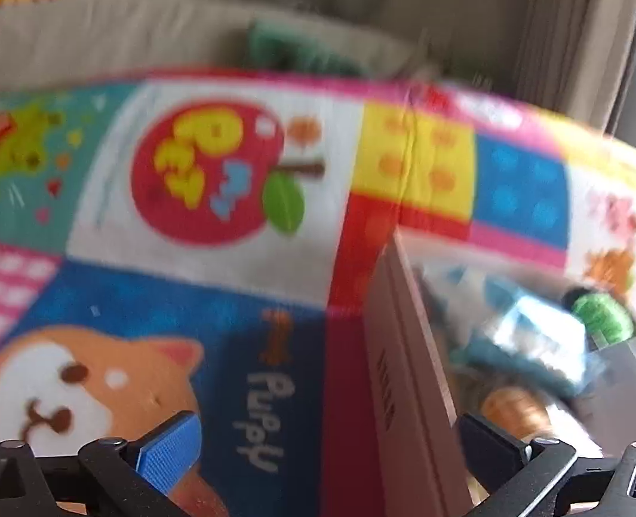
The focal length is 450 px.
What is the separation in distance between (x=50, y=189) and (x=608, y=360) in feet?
1.299

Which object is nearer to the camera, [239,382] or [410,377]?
[410,377]

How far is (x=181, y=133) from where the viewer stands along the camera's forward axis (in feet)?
1.078

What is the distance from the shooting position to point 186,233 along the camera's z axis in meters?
0.310

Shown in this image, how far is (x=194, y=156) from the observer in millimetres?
324

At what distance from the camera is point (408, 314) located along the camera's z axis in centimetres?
21.0

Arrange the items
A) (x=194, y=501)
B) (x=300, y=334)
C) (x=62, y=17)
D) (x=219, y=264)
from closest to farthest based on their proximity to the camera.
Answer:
(x=194, y=501)
(x=300, y=334)
(x=219, y=264)
(x=62, y=17)

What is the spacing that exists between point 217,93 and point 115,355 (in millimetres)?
233

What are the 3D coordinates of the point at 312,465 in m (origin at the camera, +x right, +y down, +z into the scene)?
(-0.003, 0.097, 0.194)

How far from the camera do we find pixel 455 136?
0.361 metres

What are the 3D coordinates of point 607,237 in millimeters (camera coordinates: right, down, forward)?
(270, -27, 355)

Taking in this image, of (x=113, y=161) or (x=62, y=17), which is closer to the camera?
(x=113, y=161)

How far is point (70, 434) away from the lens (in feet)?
0.574

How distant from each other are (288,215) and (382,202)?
0.233ft

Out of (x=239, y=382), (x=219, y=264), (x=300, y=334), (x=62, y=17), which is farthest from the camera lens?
(x=62, y=17)

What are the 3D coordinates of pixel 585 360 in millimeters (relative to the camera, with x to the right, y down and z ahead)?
(144, 51, 205)

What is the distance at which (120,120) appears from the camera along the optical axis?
1.084ft

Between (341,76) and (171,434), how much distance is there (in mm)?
754

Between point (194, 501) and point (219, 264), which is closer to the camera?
point (194, 501)

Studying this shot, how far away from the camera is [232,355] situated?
0.248 m

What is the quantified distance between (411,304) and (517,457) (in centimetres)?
12.2

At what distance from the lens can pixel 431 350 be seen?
17.5cm

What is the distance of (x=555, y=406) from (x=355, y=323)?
5.86 inches
